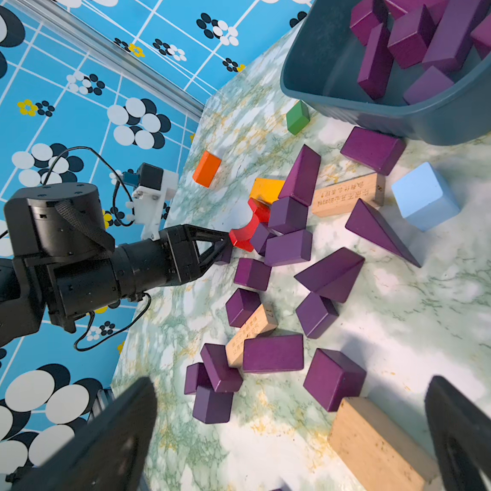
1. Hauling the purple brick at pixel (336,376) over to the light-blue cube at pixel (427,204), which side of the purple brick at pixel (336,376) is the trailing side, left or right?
left
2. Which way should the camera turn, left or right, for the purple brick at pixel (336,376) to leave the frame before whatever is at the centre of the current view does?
left
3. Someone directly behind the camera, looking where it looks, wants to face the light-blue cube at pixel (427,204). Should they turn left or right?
right
